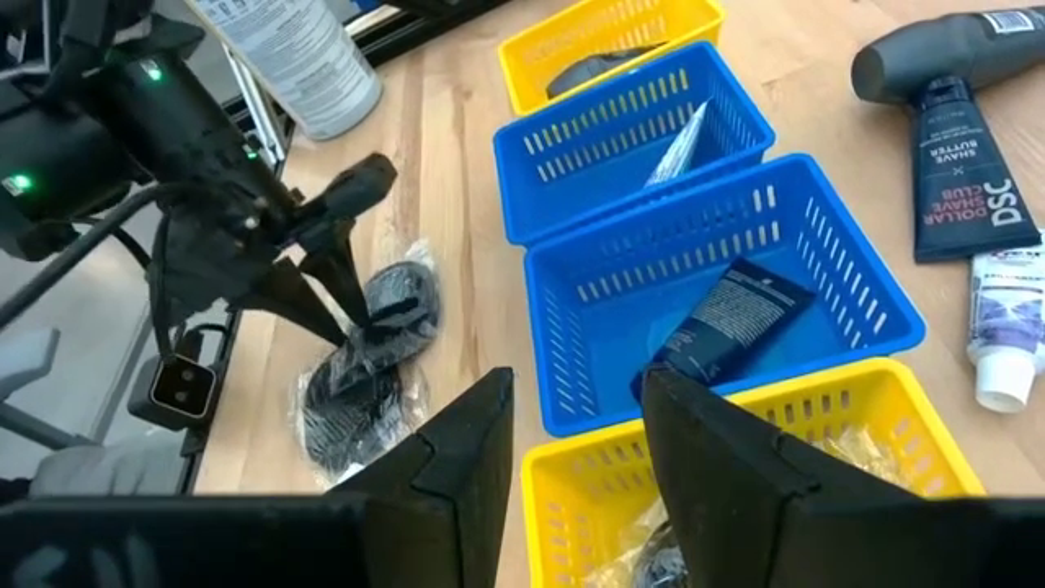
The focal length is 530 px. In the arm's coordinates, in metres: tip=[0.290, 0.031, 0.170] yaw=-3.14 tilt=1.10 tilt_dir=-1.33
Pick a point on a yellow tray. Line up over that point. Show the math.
Yellow tray: pixel (590, 484)
Where the gripper would land: (709, 563)
Gap right in the picture ≈ -0.041 m
Gap up in the picture ≈ 0.031 m
Picture right, in the arm's axes = (cos(yaw), sin(yaw)) = (cos(-3.14), sin(-3.14)) = (-1.000, -0.002)
Picture up, in the arm's axes = (-sin(yaw), cos(yaw)) = (0.002, -1.000)
Move = gap right * picture right + gap up * picture up = -0.041 * (-1.000, -0.002) + 0.031 * (0.002, -1.000) = (0.041, -0.031) m
New position = tip + move = (0.290, 0.031) + (0.041, -0.031) = (0.331, 0.000) m
Distance to move = sqrt(0.041^2 + (-0.031)^2) = 0.051 m
Lined up before the move (within 0.02 m)? 0.051 >= 0.02, so no
